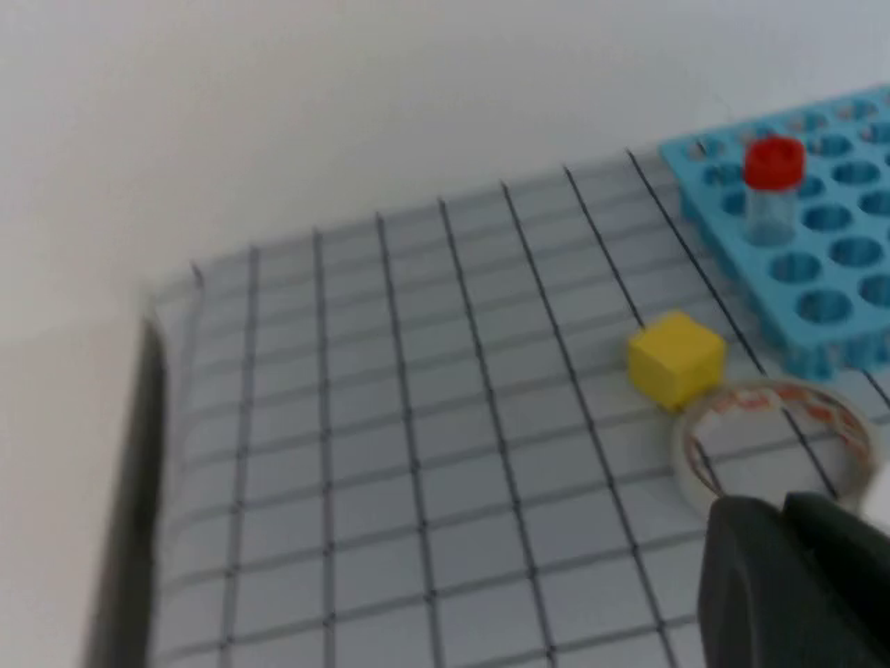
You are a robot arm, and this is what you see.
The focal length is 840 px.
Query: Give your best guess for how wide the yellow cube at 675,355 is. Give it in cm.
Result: 5.3 centimetres
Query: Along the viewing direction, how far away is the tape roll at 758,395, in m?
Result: 0.452 metres
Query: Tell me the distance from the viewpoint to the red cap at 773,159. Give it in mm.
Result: 446 millimetres
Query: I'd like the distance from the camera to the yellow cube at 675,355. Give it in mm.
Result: 448 millimetres
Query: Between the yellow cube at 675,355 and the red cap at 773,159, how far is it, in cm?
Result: 11.5 centimetres
